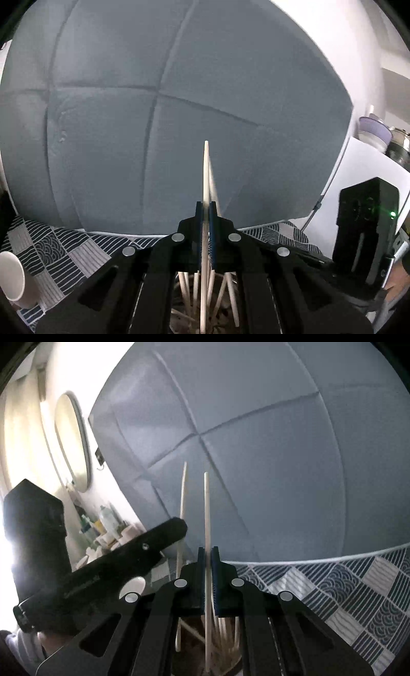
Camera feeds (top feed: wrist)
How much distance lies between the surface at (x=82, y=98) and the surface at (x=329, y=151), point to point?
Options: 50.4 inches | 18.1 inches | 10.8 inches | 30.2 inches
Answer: 30.2 inches
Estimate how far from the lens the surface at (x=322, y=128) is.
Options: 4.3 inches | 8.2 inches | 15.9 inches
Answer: 15.9 inches
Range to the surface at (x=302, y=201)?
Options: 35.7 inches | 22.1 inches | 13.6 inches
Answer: 22.1 inches
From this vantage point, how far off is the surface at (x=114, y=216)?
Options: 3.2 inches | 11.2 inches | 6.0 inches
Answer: 11.2 inches
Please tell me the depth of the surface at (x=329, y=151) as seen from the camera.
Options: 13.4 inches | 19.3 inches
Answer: 19.3 inches
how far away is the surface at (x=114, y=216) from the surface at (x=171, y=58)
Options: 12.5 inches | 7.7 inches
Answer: 12.5 inches
